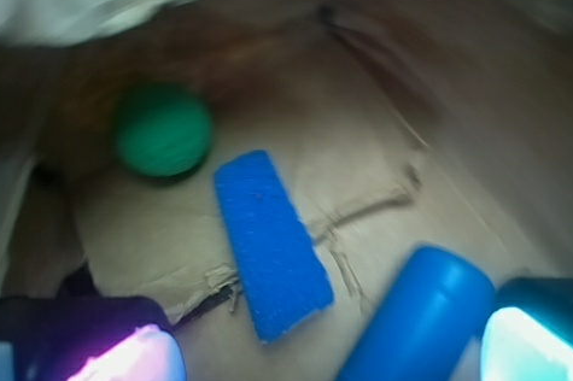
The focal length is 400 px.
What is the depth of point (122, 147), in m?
0.156
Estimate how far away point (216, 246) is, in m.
0.166
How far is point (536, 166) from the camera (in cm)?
16.2
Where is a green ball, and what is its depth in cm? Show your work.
Location: (163, 127)
Edge pixels: (113, 130), (211, 130)
Apparent size = 211 - 113 = 98 px
Physical size ≈ 3.8 cm
Depth = focal length · physical size / apparent size = 400 · 3.8 / 98 = 15.5 cm
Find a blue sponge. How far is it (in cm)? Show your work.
Location: (286, 283)
Edge pixels: (234, 256), (305, 230)
Apparent size = √((305 - 234)² + (256 - 230)²) = 76 px
Physical size ≈ 2.7 cm
Depth = focal length · physical size / apparent size = 400 · 2.7 / 76 = 14.2 cm
